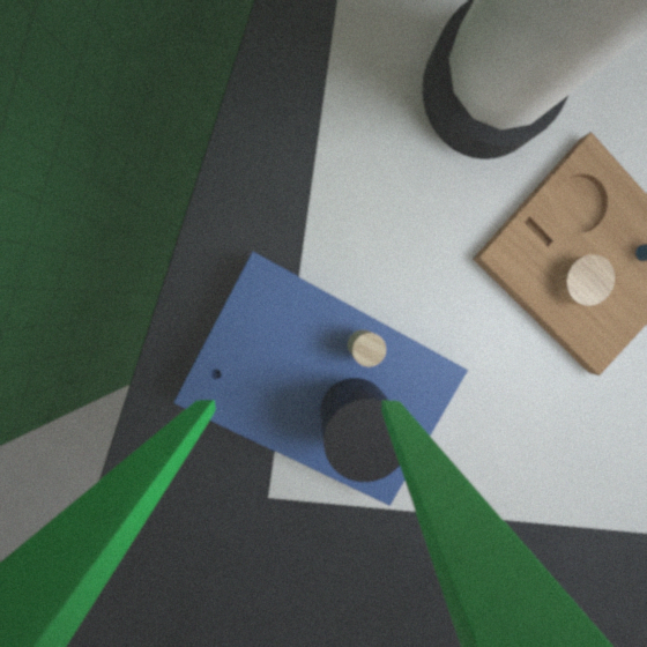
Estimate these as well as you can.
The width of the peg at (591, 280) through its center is 3.4 cm.
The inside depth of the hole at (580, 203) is 0.4 cm.
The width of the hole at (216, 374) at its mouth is 0.7 cm.
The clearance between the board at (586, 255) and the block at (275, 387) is 6.4 cm.
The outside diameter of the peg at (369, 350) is 1.9 cm.
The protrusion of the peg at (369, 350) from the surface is 1.9 cm.
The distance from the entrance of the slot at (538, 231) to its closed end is 0.4 cm.
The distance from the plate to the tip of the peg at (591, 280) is 1.0 cm.
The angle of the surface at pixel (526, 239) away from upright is 90°.
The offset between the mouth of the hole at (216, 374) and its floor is 0.9 cm.
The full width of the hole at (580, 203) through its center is 4.0 cm.
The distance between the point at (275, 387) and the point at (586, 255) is 22.2 cm.
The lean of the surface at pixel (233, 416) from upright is 90°.
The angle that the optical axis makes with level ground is 84°.
